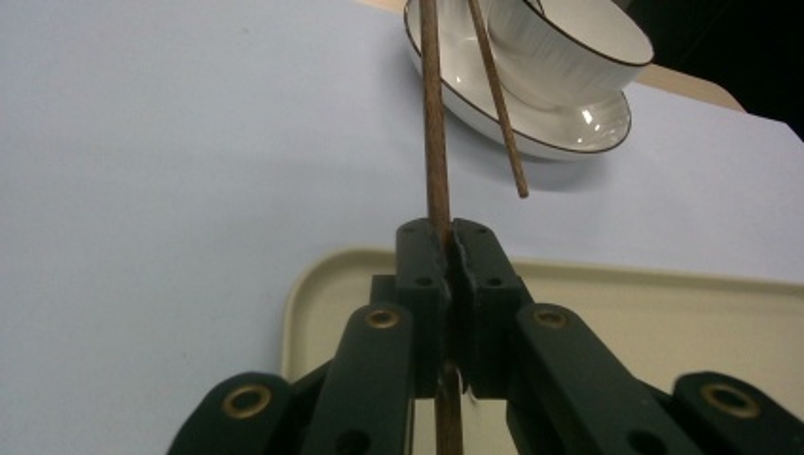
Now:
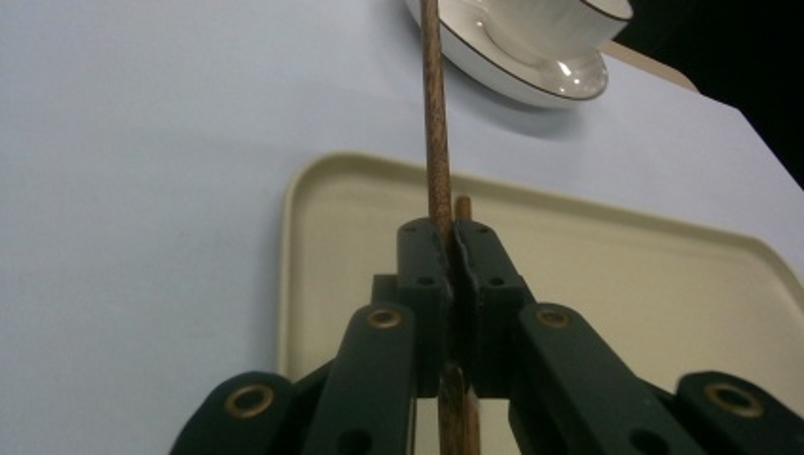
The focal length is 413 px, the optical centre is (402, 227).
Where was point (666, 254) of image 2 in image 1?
[703, 317]
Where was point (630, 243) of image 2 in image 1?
[660, 308]
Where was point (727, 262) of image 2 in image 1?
[777, 318]
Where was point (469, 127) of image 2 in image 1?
[479, 189]
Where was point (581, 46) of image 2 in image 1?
[601, 91]
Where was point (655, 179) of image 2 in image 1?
[690, 223]
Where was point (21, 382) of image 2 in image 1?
out of view
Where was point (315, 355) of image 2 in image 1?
out of view
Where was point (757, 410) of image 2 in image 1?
on the gripper
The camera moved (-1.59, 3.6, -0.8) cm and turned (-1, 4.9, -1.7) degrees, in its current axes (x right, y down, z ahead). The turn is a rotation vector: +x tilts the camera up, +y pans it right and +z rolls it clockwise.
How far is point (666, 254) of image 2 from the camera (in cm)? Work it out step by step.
Same point in image 1: (703, 317)
Lens distortion: small
Without the rotation = (703, 317) rotated by (1, -4.9, 1.7) degrees = (649, 313)
Shift in y = 313 - 254 = 59 px
Pixels from centre = 313 - 227 = 86 px
Depth = (focal length * move down - pixels from centre * move ahead) / shift = (413 * 3.6 - 86 * (-0.8)) / 59 = (1486.8 - (-68.8)) / 59 = 1555.6 / 59 = 26.4 cm
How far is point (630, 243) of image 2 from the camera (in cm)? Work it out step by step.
Same point in image 1: (660, 308)
Lens distortion: small
Without the rotation = (660, 308) rotated by (1, -4.9, 1.7) degrees = (610, 304)
Shift in y = 304 - 243 = 61 px
Pixels from centre = 304 - 227 = 77 px
Depth = (focal length * move down - pixels from centre * move ahead) / shift = (413 * 3.6 - 77 * (-0.8)) / 61 = (1486.8 - (-61.6)) / 61 = 1548.4 / 61 = 25.4 cm
